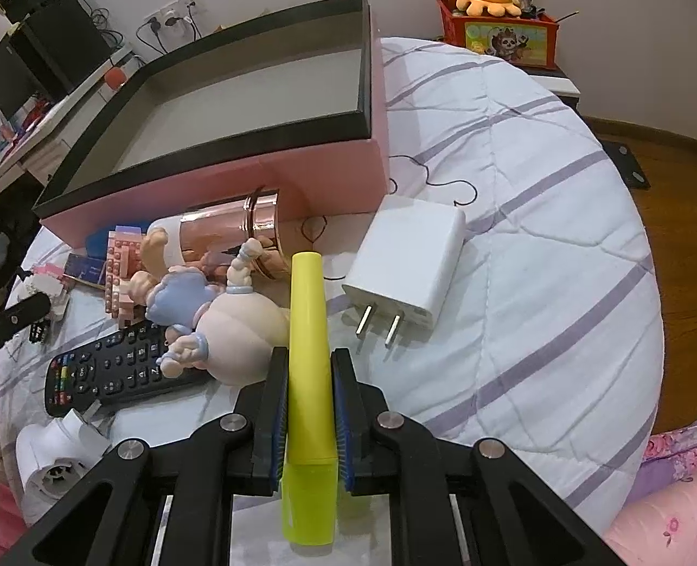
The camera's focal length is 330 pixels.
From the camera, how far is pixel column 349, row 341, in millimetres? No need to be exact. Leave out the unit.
139
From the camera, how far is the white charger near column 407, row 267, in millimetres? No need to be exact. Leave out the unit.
130
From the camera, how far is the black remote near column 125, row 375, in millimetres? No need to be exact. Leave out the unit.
143
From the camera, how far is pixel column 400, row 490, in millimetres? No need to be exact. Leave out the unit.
56
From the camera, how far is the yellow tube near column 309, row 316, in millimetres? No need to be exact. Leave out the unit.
119
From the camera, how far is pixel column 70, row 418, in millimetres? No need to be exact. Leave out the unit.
120
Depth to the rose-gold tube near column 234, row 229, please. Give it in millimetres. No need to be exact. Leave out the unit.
136
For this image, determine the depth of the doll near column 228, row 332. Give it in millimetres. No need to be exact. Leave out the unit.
116
